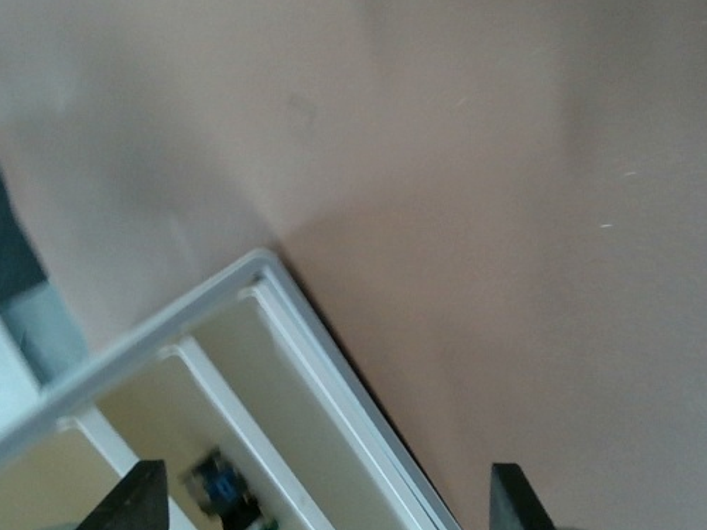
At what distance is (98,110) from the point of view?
44.7cm

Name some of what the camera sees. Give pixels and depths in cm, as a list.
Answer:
- green-capped button [235, 506]: 39.2 cm

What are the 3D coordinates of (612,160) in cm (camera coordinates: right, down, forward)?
(10.6, -4.3, 22.4)

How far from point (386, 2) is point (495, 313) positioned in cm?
16.5

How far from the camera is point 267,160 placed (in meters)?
0.35

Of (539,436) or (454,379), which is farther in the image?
(454,379)

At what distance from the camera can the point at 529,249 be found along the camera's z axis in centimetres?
26.7

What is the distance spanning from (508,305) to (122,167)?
0.34 metres

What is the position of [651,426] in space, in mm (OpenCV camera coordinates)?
(151, 82, 270)

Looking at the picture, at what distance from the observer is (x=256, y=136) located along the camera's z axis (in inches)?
13.71

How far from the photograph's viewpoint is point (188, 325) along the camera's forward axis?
1.090 feet

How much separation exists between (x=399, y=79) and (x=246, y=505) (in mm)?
309

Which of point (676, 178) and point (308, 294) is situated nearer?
point (676, 178)

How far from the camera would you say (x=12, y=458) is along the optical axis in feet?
0.91

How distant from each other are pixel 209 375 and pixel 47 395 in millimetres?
87

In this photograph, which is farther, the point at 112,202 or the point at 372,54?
the point at 112,202

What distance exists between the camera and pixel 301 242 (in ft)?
1.22

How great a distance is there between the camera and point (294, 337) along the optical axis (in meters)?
0.38
